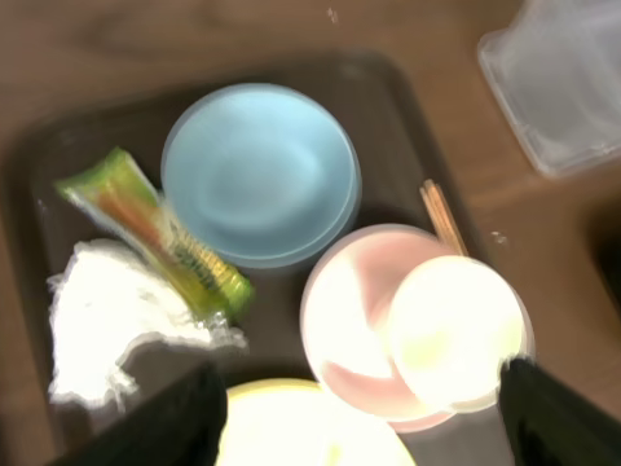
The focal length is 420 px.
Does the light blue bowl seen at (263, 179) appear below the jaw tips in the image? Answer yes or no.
No.
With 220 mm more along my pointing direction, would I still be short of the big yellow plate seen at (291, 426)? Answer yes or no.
No.
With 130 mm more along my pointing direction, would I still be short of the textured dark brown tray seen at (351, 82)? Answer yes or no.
Yes.
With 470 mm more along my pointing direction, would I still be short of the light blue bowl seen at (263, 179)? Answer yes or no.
No.
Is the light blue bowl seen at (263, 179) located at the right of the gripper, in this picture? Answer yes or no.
No.
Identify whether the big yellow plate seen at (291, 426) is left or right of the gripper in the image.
The big yellow plate seen at (291, 426) is positioned to the gripper's left.
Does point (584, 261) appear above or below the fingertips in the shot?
In the shot, point (584, 261) is above the fingertips.
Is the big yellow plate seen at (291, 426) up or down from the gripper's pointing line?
For pointing at the big yellow plate seen at (291, 426), the required vertical shift in gripper coordinates is down.
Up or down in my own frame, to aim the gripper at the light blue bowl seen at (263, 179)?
In the gripper frame, the vertical direction toward the light blue bowl seen at (263, 179) is down.
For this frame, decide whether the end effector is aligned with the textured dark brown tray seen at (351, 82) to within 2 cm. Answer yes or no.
No.
